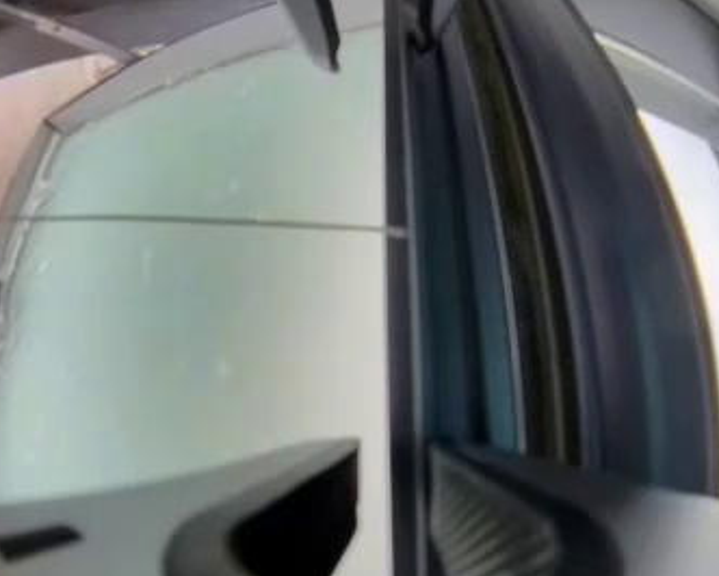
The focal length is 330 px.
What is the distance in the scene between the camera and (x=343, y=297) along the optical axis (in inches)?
9.83

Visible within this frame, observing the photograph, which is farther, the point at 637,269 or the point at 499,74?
the point at 499,74

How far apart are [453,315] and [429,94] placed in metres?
0.103

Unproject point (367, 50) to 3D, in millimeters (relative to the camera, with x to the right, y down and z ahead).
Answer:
(5, -281, 336)

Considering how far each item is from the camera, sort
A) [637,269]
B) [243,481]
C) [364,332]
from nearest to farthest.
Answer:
[243,481] < [637,269] < [364,332]

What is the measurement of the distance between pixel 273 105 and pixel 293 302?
0.241m

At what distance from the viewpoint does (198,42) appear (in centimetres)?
38.0

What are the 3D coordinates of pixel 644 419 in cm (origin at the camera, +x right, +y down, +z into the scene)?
(10.3, 4.9, 8.9)

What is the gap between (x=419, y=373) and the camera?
0.113 m

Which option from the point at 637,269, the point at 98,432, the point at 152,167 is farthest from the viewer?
the point at 152,167

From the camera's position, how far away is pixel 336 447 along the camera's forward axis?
0.340 ft

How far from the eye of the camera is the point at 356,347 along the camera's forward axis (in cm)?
23.6

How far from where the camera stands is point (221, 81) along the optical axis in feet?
1.297

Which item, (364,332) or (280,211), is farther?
(280,211)

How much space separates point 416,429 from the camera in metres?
0.109

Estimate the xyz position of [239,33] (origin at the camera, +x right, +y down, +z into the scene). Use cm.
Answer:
(-17.2, -34.9, 37.3)

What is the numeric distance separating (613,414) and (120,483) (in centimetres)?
39.9

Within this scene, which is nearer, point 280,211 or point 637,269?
point 637,269

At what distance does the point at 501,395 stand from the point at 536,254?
5.4cm

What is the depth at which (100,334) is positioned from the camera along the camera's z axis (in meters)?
0.316

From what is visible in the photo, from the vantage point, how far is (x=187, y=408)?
0.858ft

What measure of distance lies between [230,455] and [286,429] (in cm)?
5.7

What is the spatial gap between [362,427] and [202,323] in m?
0.169
